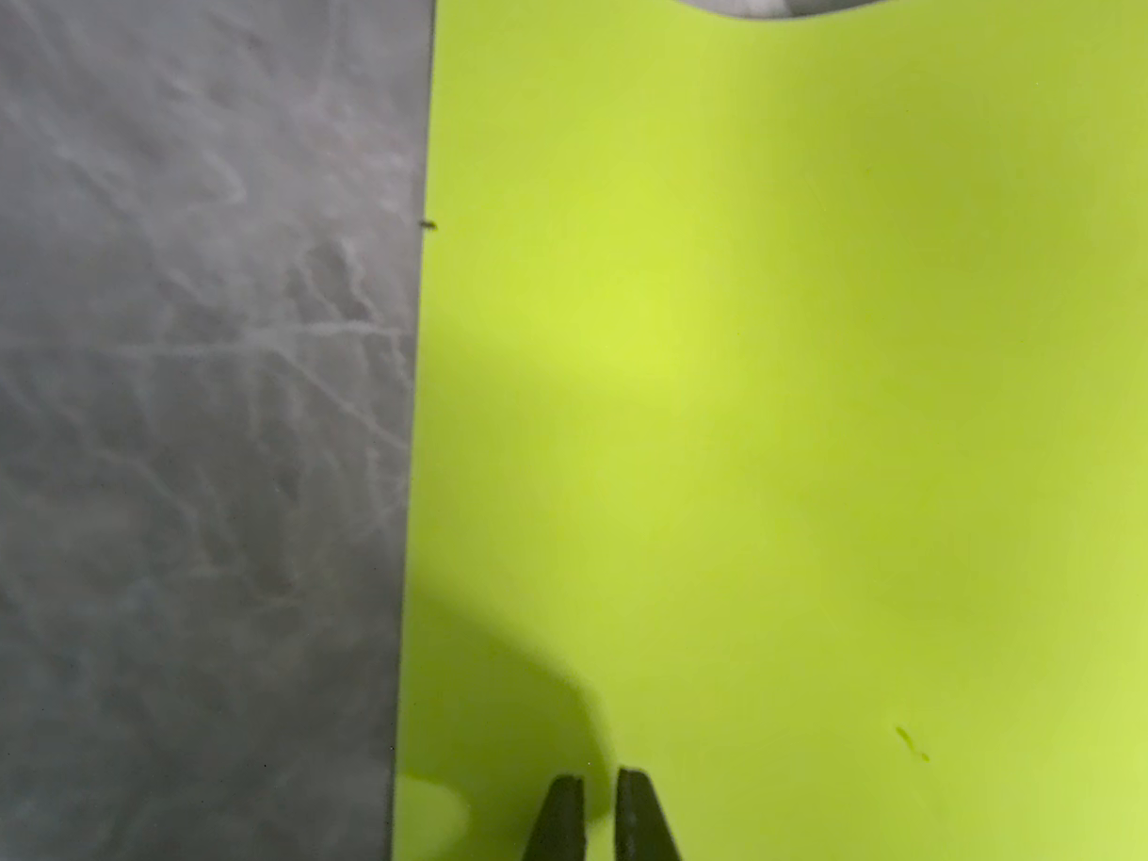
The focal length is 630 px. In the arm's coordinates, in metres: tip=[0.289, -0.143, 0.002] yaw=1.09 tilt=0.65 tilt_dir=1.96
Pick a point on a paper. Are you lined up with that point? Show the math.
Paper: at (862, 398)
Going straight down, the gripper lands at: (610, 803)
Gap right in the image ~ 0.042 m
Gap up in the image ~ 0.058 m
Image right, in the arm's axes = (cos(yaw), sin(yaw)) = (cos(1.09), sin(1.09)) = (0.462, 0.887)
Image up, in the arm's axes = (-sin(yaw), cos(yaw)) = (-0.887, 0.462)
Move = gap right * image right + gap up * image up = 0.042 * (0.462, 0.887) + 0.058 * (-0.887, 0.462) = (-0.032, 0.064) m
New position = tip + move = (0.289, -0.143) + (-0.032, 0.064) = (0.257, -0.079) m
Length of the move = sqrt((-0.032)**2 + 0.064**2) = 0.072 m
Lined up (within 0.02 m)? 0.072 >= 0.02, so no
